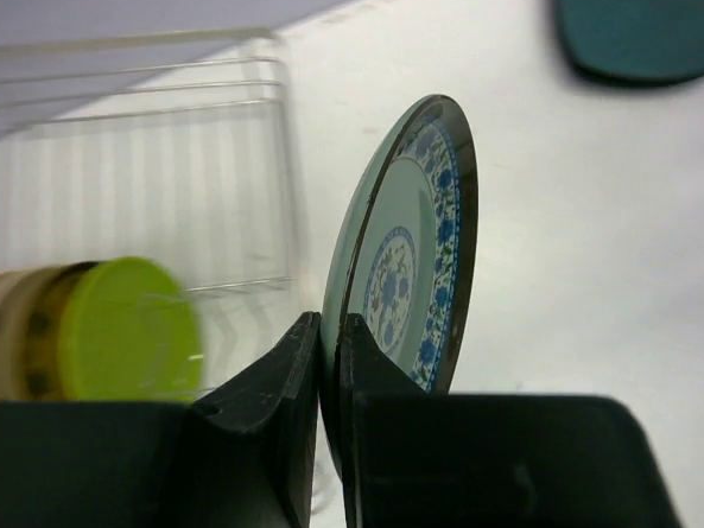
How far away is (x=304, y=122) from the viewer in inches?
19.69

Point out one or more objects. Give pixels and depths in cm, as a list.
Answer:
- rack (204, 113): 49.5 cm
- lime green plate (126, 331): 33.9 cm
- cream plate (13, 332): 30.7 cm

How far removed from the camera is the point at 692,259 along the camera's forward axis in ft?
1.58

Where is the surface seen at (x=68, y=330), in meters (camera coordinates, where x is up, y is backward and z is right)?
(-0.044, -0.299, -0.186)

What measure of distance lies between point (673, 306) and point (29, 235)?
65.3 centimetres

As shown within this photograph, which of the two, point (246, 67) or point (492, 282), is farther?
point (246, 67)

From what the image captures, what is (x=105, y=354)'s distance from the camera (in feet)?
1.04

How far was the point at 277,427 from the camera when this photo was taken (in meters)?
0.07

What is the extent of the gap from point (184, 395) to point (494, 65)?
475mm

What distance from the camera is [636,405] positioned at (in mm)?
444

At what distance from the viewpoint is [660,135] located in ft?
1.69

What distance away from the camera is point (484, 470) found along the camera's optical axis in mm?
31

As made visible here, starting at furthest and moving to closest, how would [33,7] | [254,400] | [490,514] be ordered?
[33,7]
[254,400]
[490,514]

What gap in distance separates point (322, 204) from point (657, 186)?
0.36m

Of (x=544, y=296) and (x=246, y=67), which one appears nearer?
(x=544, y=296)

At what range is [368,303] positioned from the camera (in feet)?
0.59

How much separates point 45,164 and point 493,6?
0.53 m

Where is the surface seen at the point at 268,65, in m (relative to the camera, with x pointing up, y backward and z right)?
(0.220, -0.516, -0.092)
